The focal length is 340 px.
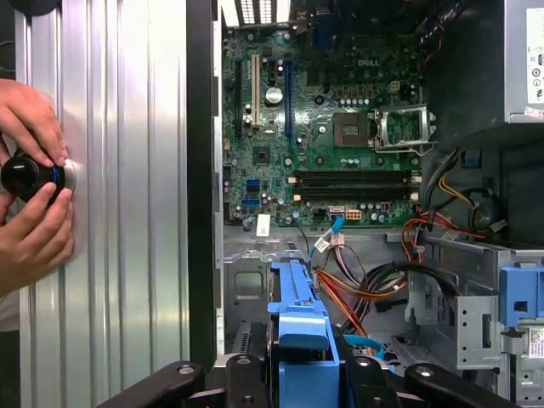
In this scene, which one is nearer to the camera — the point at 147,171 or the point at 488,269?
the point at 488,269

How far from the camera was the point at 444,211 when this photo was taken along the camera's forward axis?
42.4cm

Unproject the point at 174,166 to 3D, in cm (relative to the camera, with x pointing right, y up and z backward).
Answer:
(-12.6, 5.5, -43.4)

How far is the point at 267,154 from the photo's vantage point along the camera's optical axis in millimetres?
413

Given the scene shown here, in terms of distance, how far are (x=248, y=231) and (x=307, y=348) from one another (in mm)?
307

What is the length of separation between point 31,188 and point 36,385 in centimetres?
26.2

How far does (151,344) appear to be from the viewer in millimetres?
439

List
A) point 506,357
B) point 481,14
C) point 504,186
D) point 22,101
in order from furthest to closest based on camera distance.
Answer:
point 504,186 > point 22,101 > point 481,14 > point 506,357

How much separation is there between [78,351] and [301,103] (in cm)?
43.2

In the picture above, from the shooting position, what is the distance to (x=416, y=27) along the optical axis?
349 mm

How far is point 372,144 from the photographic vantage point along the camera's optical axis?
1.354 feet

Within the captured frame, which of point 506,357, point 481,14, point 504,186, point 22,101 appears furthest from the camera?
point 504,186

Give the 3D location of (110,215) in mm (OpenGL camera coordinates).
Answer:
(-211, -9, -436)

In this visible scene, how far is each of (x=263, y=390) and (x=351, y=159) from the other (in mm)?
348

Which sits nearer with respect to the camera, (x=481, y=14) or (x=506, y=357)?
(x=506, y=357)

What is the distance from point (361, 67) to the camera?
41.3 cm

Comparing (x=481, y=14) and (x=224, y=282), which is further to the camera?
(x=224, y=282)

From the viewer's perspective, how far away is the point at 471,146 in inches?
15.30

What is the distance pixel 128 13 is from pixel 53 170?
222mm

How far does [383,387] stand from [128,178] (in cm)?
41.3

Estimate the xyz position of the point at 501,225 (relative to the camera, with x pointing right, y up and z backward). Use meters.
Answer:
(0.283, -0.021, -0.410)

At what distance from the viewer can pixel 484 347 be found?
0.273 meters

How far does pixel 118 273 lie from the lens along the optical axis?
439 millimetres
